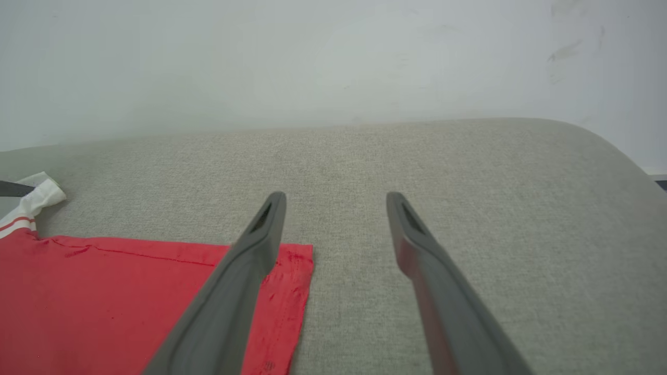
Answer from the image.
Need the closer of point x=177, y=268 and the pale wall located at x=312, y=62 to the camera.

Should be point x=177, y=268.

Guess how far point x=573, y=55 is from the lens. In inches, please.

About 16.0 inches.

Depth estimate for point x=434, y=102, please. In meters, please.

Depth: 0.485 meters.

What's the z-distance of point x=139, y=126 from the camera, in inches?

It's roughly 22.3 inches from the lens.

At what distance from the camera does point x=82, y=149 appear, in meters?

About 0.379 meters.

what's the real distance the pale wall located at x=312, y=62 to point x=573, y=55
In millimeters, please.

Roughly 437 millimeters.

